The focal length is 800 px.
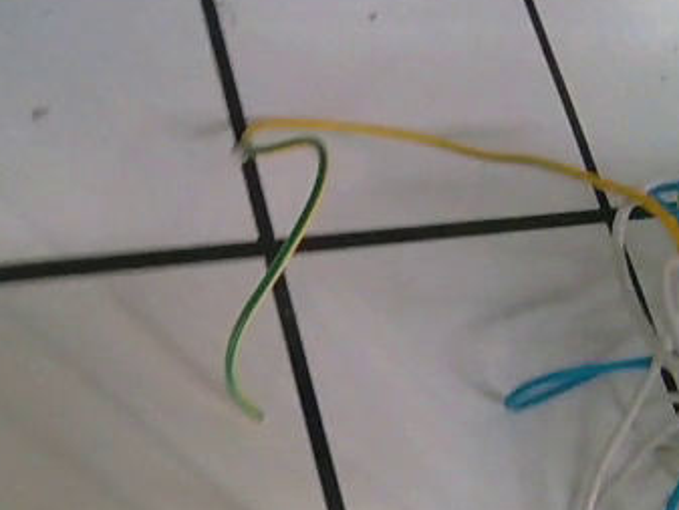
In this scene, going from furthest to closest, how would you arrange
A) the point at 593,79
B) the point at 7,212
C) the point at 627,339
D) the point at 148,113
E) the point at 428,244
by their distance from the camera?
the point at 593,79 → the point at 627,339 → the point at 428,244 → the point at 148,113 → the point at 7,212

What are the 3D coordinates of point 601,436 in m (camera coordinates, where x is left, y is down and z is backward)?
(-0.059, 0.041, -0.188)

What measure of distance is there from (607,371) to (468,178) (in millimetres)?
56

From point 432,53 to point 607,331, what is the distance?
80mm

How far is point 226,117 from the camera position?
168mm

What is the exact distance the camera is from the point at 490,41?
0.217 metres

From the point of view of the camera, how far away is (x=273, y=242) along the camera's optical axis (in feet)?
0.533

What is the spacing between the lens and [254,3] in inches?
7.18

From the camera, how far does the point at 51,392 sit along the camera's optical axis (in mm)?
130

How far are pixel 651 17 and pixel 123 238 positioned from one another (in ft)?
0.618

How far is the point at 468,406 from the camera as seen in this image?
0.566 ft

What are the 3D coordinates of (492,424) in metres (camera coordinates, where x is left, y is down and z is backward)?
(-0.032, 0.036, -0.174)

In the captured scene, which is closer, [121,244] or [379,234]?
[121,244]

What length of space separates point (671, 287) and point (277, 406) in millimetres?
121

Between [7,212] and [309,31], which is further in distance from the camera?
[309,31]

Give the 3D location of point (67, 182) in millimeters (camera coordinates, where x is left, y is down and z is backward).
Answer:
(51, -14, -145)

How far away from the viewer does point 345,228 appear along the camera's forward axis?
0.567ft

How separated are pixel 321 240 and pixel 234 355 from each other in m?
0.033

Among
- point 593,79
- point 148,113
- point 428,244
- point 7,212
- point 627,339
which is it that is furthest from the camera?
point 593,79

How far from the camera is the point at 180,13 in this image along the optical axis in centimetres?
17.1

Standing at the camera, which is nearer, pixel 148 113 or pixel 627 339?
pixel 148 113

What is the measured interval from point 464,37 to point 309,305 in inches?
3.63

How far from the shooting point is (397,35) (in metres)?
0.201
